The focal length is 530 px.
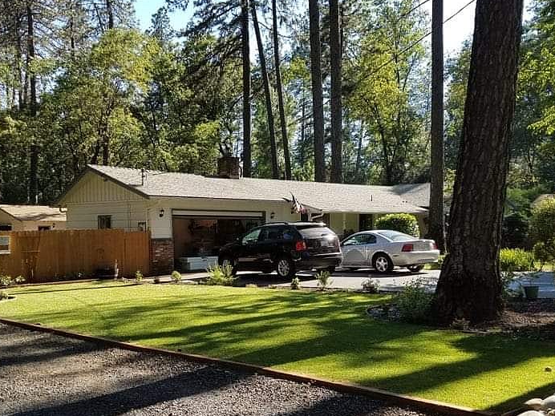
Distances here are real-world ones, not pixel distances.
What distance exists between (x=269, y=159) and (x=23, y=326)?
45375mm

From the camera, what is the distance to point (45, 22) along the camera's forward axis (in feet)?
118

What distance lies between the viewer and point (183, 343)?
23.9ft

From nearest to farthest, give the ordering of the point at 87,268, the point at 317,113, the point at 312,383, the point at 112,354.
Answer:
the point at 312,383
the point at 112,354
the point at 87,268
the point at 317,113

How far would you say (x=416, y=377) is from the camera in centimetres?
527

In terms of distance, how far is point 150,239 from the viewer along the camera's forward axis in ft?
66.0

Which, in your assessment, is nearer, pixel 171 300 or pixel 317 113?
pixel 171 300

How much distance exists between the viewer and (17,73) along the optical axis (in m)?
35.2

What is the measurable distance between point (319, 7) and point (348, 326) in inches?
1165

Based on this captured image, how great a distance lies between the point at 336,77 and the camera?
97.1 feet

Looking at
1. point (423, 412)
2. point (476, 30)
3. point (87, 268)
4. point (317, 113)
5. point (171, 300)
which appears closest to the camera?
point (423, 412)

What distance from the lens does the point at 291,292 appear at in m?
13.2

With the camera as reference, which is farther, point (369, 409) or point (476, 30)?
point (476, 30)

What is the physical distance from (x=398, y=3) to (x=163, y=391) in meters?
19.8

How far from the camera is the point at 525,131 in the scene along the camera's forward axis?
49.7 m

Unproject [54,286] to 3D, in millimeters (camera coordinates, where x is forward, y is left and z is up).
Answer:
(16822, 7236, -2552)

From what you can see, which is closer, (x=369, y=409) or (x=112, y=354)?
(x=369, y=409)

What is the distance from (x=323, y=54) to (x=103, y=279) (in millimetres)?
28142

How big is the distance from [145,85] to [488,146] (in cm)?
2938

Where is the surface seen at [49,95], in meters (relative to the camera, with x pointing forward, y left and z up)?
(32.23, 13.92, 6.82)

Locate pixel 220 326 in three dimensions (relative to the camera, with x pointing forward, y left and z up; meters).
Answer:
(8.51, 0.94, -1.95)

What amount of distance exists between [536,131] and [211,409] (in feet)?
85.4

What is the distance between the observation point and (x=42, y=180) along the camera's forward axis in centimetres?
4102
